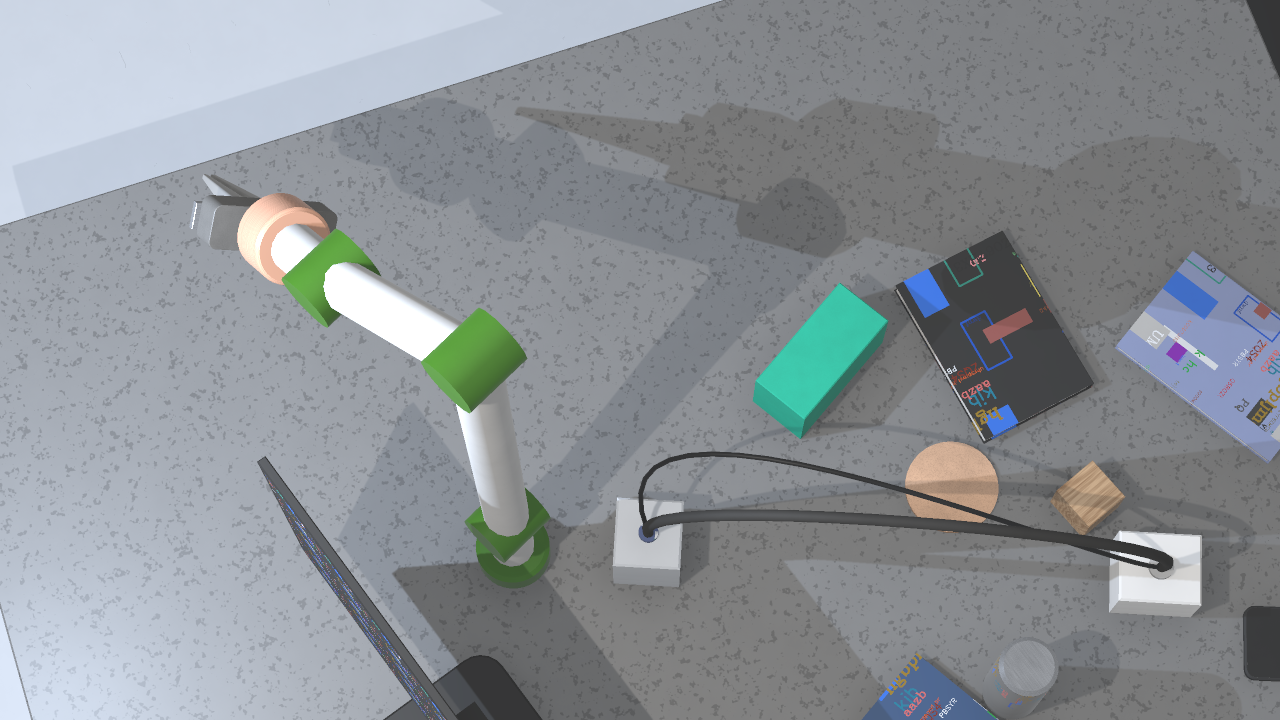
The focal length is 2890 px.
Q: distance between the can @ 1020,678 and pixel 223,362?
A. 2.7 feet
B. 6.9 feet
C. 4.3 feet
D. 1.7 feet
A.
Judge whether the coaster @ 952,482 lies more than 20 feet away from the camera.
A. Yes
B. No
B.
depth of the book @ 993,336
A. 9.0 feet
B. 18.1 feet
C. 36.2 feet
A.
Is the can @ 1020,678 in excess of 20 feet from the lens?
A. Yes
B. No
B.
